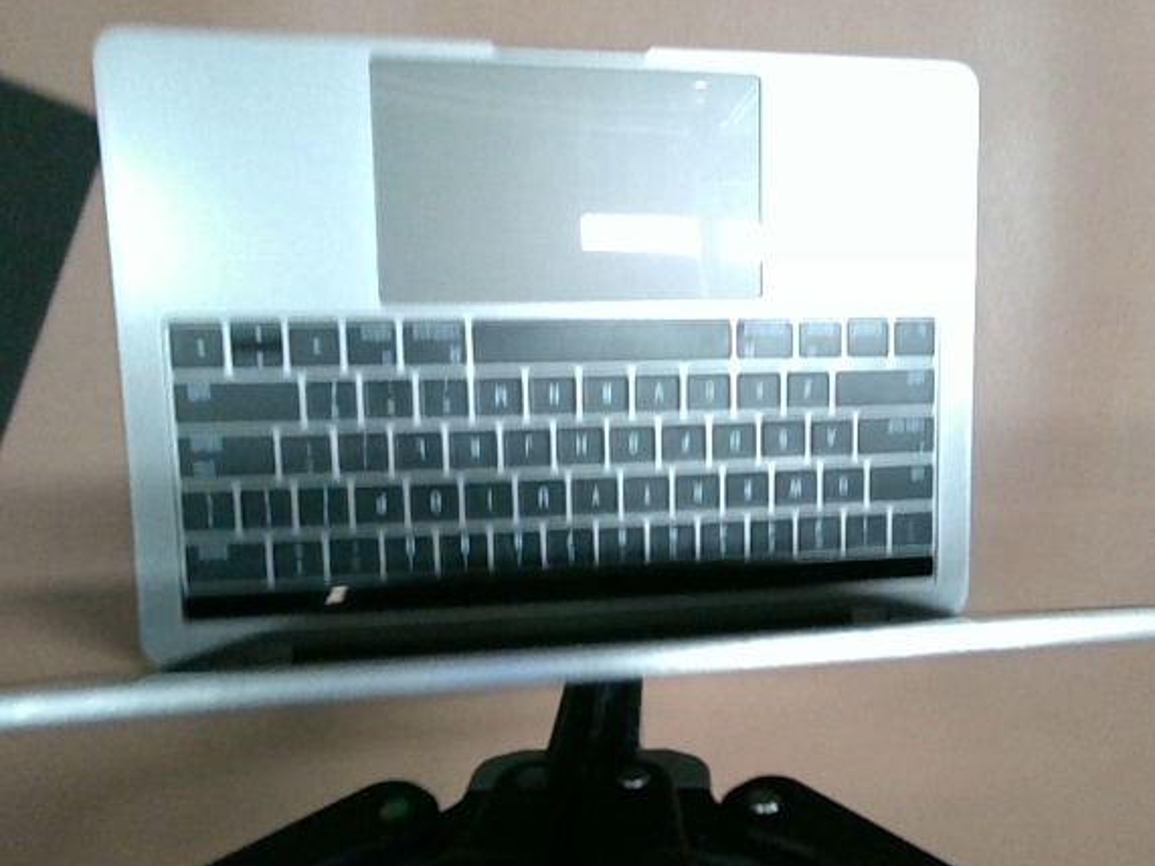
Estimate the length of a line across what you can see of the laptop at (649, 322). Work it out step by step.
Physical size ≈ 30.0 cm
Endpoints: (121, 348), (971, 307)
Size in the image = sqrt((971 - 121)^2 + (348 - 307)^2) = 851 px
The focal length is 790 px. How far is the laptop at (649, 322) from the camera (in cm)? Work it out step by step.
Depth = focal length * physical size / size in the image = 790 * 30.0 / 851 = 27.8 cm
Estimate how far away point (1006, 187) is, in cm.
30.1
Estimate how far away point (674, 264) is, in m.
0.280
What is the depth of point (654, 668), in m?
0.276
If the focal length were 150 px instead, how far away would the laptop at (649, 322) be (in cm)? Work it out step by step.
Depth = focal length * physical size / size in the image = 150 * 30.0 / 851 = 5.3 cm
